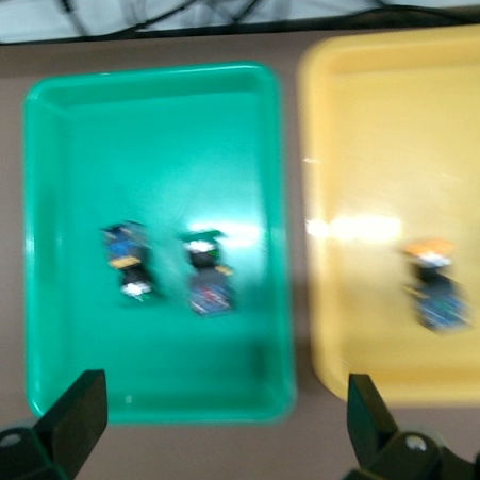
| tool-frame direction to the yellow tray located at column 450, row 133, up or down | up |
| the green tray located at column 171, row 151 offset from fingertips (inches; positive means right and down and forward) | (-2.9, -4.4, 10.4) |
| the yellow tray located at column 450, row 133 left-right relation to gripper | right |
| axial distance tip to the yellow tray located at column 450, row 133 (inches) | 9.5 |
